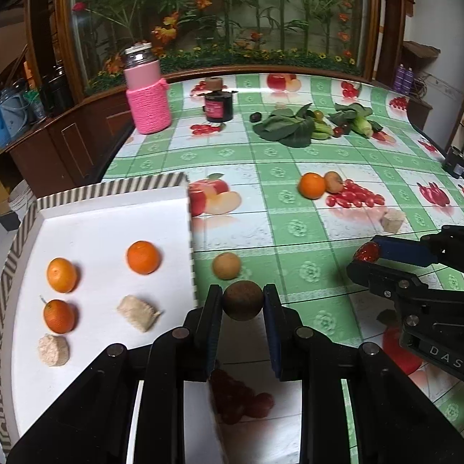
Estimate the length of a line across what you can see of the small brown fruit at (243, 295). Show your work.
Actual size ≈ 2.2 cm
Endpoints: (243, 280), (243, 321)
Apparent size = 321 − 280 = 41 px
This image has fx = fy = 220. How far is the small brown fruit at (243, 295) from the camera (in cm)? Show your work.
Depth = focal length × actual size ÷ apparent size = 220 × 2.2 ÷ 41 = 11.8 cm
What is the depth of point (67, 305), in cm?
14.1
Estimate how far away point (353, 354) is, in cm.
6.6
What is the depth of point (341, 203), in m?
0.252
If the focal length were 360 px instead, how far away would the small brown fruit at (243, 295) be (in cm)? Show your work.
Depth = focal length × actual size ÷ apparent size = 360 × 2.2 ÷ 41 = 19.3 cm
